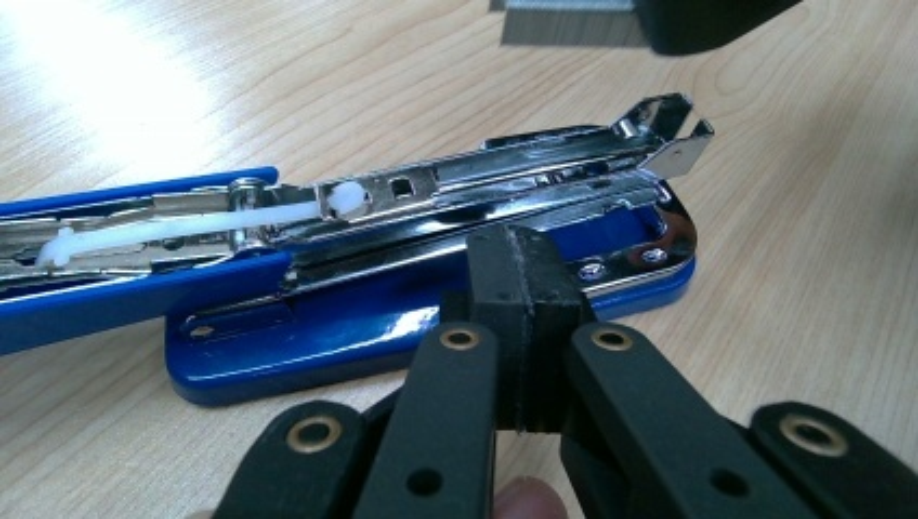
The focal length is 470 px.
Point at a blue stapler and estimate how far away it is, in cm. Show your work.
Position in the image: (295, 275)
Edges: (346, 180), (377, 370)
Size in pixels = √((377 − 346)² + (370 − 180)²) = 193 px
True size ≈ 4.3 cm
Depth = focal length × true size ÷ size in pixels = 470 × 4.3 ÷ 193 = 10.5 cm
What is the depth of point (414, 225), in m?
0.101
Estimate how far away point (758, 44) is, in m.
0.210
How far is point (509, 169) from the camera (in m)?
0.109
